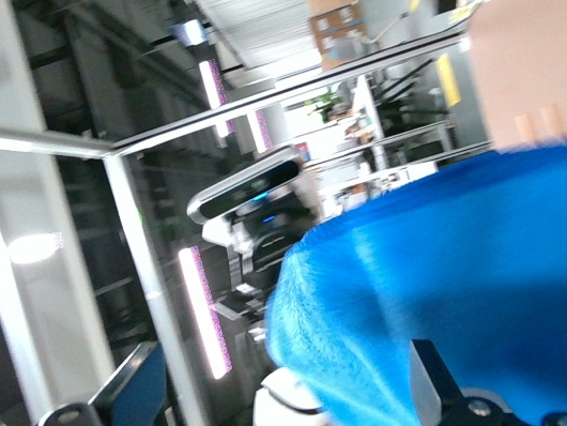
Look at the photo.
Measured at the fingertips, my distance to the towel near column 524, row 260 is 0.096 m.
